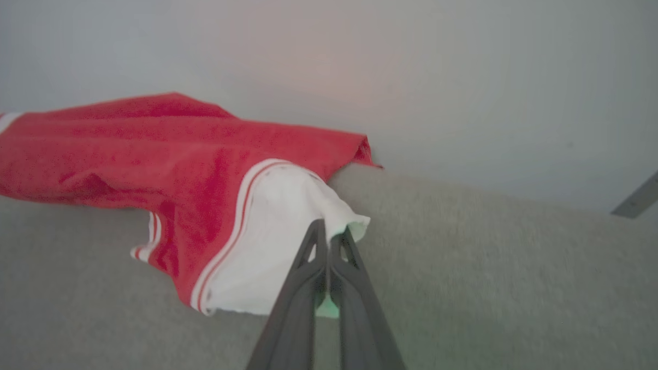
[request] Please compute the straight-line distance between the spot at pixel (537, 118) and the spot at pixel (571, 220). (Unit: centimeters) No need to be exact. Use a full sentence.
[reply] Measured point to point, the spot at pixel (537, 118) and the spot at pixel (571, 220) are 14 centimetres apart.
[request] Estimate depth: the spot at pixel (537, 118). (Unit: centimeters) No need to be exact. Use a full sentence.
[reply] The z-distance from the camera to the spot at pixel (537, 118) is 30 centimetres.
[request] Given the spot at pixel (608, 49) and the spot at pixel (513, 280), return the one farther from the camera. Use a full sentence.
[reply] Of the spot at pixel (608, 49) and the spot at pixel (513, 280), the more distant from the viewpoint is the spot at pixel (608, 49).
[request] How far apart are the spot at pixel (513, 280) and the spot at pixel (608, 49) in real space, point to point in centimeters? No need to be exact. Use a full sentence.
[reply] The distance separating the spot at pixel (513, 280) and the spot at pixel (608, 49) is roughly 23 centimetres.
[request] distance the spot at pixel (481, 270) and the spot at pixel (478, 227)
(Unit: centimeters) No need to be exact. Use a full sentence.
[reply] distance from the spot at pixel (481, 270) to the spot at pixel (478, 227) is roughly 4 centimetres
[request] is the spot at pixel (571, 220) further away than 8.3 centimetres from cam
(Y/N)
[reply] Y.
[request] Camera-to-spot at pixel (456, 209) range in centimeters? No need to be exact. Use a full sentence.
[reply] The spot at pixel (456, 209) appears at a camera distance of 23 centimetres.
